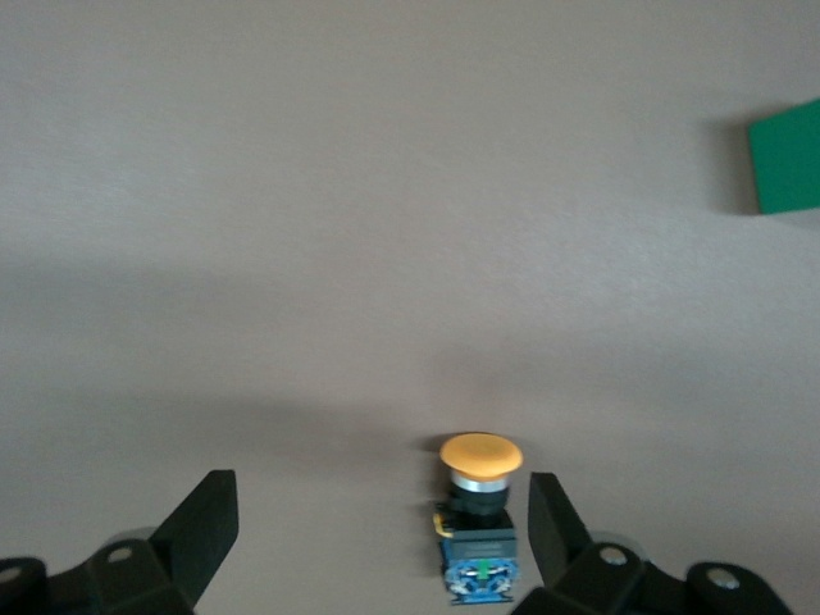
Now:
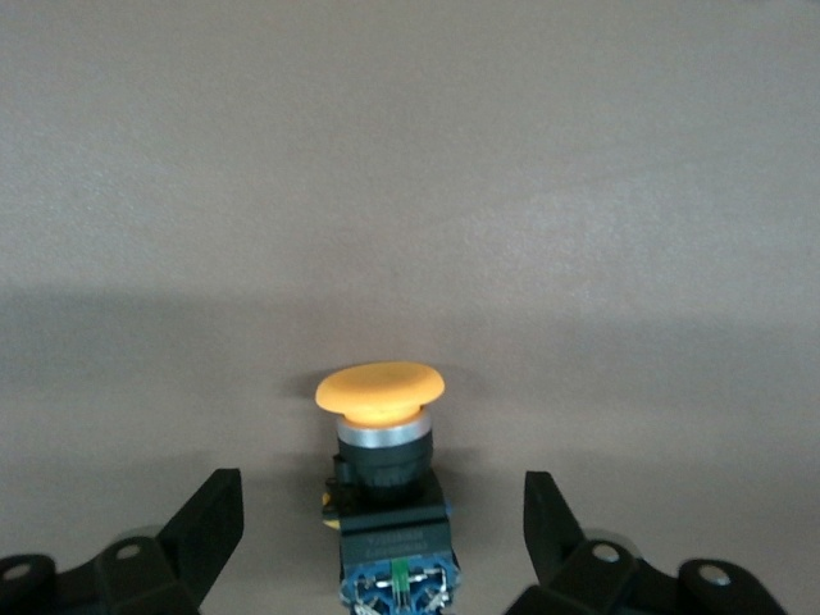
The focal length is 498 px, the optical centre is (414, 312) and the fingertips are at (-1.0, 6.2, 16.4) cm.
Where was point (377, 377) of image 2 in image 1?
[481, 447]
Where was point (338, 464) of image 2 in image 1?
[452, 498]
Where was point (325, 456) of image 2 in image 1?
[446, 491]
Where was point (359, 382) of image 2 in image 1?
[469, 449]
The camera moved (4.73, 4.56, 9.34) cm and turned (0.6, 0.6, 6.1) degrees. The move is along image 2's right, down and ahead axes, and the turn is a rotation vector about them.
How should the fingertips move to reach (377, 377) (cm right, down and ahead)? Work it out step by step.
In image 1: (481, 447)
Lens distortion: small
With the camera's turn undone = (481, 447) rotated by (-0.6, -0.6, -6.1) degrees = (490, 445)
Disparity in x = 490 - 377 = 113 px
Pixels from centre = 490 - 414 = 76 px
Depth = (focal length * move right - pixels from centre * move ahead) / disparity = (498 * 4.73 - 76 * 9.34) / 113 = (2355.54 - 709.84) / 113 = 1645.7 / 113 = 14.6 cm
Right of the camera = (x - centre x) * depth / focal length = (377 - 414) * 14.6 / 498 = -1.1 cm
Down from the camera = (y - centre y) * depth / focal length = (377 - 312) * 14.6 / 498 = 1.9 cm
Offset = (right, down, depth) - fingertips = (-1.1, 1.9, 14.6) - (-1.0, 6.2, 16.4) = (-0.1, -4.3, -1.8) cm
Between the fingers? no
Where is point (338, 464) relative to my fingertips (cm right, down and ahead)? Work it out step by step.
In image 1: (452, 498)
Lens distortion: small
With the camera's turn undone = (452, 498) rotated by (-0.6, -0.6, -6.1) degrees = (467, 499)
Disparity in x = 467 - 338 = 129 px
Pixels from centre = 467 - 414 = 53 px
Depth = (focal length * move right - pixels from centre * move ahead) / disparity = (498 * 4.73 - 53 * 9.34) / 129 = (2355.54 - 495.02) / 129 = 1860.52 / 129 = 14.4 cm
Right of the camera = (x - centre x) * depth / focal length = (338 - 414) * 14.4 / 498 = -2.2 cm
Down from the camera = (y - centre y) * depth / focal length = (464 - 312) * 14.4 / 498 = 4.4 cm
Offset = (right, down, depth) - fingertips = (-2.2, 4.4, 14.4) - (-1.0, 6.2, 16.4) = (-1.2, -1.8, -2.0) cm
Between the fingers? no
